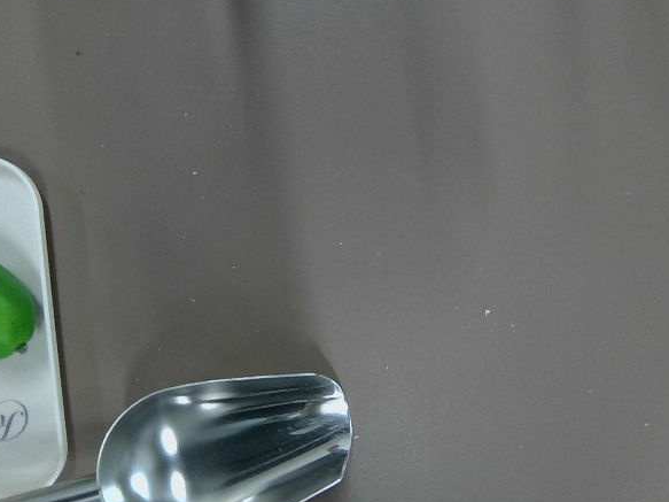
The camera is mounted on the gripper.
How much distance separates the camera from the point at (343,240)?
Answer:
The camera is separated from the point at (343,240) by 13.1 in.
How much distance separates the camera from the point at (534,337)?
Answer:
The camera is separated from the point at (534,337) by 12.9 in.
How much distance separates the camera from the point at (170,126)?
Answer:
The camera is separated from the point at (170,126) by 13.2 in.
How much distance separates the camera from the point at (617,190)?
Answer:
The camera is separated from the point at (617,190) by 12.6 in.
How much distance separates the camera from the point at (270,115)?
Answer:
The camera is separated from the point at (270,115) by 13.0 in.
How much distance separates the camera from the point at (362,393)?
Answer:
The camera is separated from the point at (362,393) by 13.2 in.
